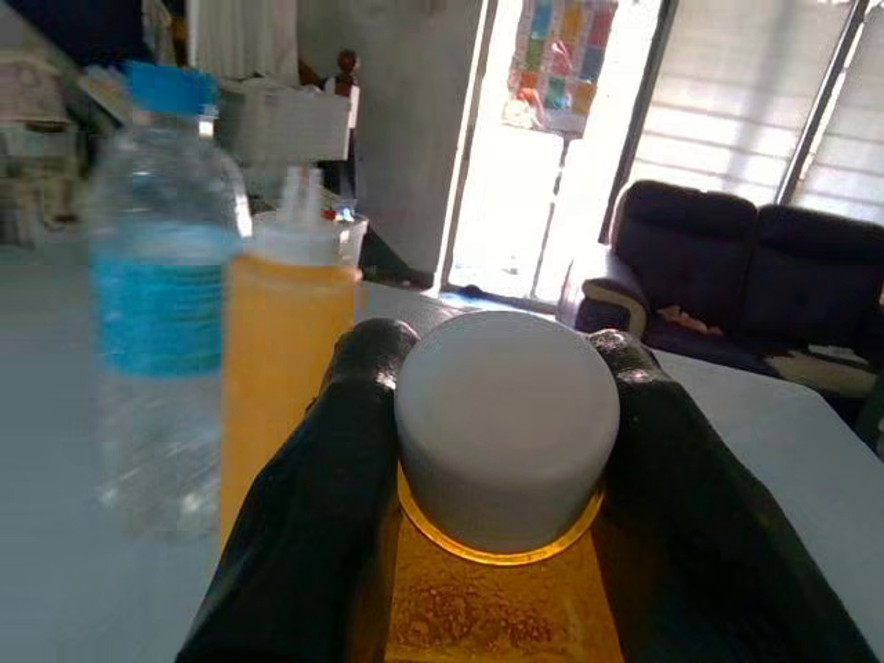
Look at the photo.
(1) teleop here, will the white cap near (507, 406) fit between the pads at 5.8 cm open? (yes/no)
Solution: Yes.
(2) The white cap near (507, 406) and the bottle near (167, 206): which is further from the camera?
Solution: Probably the bottle.
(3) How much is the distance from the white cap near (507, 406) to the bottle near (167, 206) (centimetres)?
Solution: Best guess: 19 cm.
